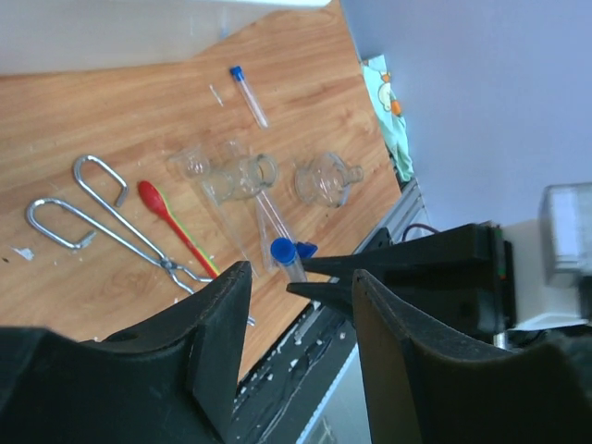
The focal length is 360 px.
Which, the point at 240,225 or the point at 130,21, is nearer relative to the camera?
the point at 130,21

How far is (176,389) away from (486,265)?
0.600 ft

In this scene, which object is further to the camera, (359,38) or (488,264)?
(359,38)

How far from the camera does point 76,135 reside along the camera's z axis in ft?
0.985

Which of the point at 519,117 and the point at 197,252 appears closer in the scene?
the point at 197,252

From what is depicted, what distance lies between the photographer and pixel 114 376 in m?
0.048

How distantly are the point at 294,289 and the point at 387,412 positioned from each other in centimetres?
15.9

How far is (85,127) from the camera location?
30.6 centimetres

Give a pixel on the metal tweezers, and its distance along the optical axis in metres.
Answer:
[168, 265], 0.348 metres

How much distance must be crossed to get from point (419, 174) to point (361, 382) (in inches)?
19.10

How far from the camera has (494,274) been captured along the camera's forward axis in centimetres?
19.2

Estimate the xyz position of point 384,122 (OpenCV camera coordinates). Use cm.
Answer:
(17.1, -21.3, 74.7)

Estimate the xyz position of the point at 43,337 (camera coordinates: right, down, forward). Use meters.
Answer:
(-0.026, 0.011, 0.035)

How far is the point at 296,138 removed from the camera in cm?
52.3

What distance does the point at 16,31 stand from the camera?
198 mm

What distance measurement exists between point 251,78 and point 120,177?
0.740ft

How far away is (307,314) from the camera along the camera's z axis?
0.504 meters

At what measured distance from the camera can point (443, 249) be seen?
0.209 metres
